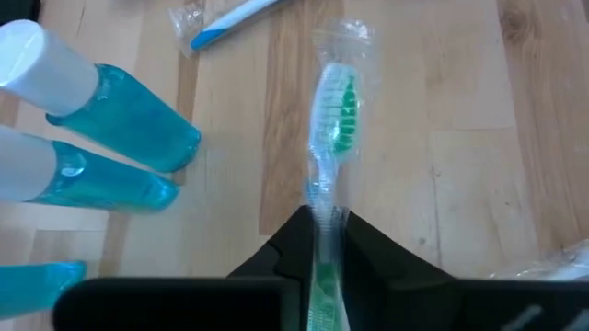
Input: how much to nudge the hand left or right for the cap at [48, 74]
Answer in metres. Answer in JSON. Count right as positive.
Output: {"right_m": -0.084}
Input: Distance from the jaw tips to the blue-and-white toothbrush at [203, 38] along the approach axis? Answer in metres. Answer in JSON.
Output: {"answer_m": 0.100}
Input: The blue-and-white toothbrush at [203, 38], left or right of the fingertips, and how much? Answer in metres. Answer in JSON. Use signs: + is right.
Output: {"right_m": -0.066}
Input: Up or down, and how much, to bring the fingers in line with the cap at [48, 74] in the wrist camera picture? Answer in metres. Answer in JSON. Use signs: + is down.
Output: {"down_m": -0.050}
